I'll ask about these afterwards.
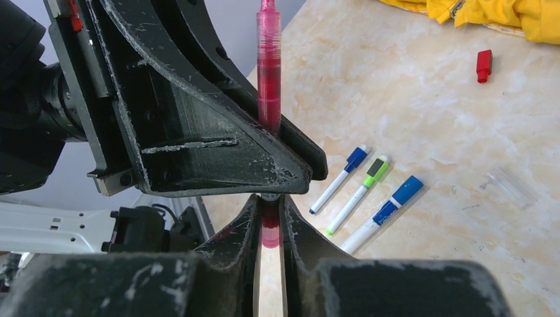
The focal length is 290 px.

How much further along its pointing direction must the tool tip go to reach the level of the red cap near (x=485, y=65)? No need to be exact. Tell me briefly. Around 0.18 m forward.
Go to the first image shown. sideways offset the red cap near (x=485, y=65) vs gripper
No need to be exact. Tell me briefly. 0.22 m to the right or so.
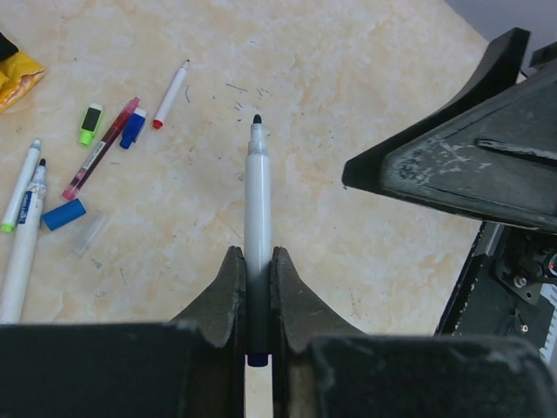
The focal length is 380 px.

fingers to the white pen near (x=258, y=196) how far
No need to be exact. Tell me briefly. Approximately 0.03 m.
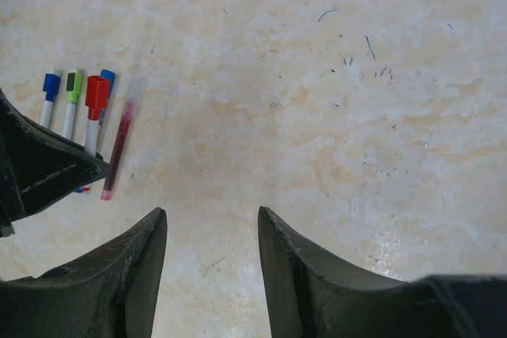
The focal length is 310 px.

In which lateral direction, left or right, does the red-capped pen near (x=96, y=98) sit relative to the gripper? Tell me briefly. The answer is left.
